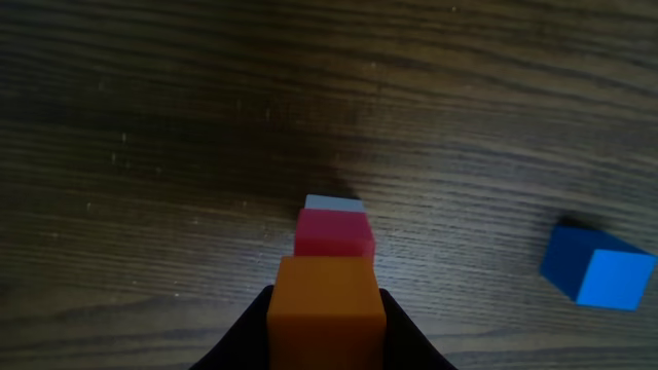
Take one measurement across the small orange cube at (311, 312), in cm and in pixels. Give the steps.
Real size ≈ 2.6 cm
Edge pixels: (267, 312), (384, 312)
Size in the image = 384 - 267 = 117 px
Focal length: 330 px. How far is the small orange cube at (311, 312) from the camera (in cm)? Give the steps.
Depth = focal length * real size / size in the image = 330 * 2.6 / 117 = 7.3 cm
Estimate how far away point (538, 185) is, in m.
0.15
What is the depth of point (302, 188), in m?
0.15
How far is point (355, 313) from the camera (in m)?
0.07
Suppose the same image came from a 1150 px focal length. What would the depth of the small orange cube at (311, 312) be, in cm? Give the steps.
Depth = focal length * real size / size in the image = 1150 * 2.6 / 117 = 25.6 cm
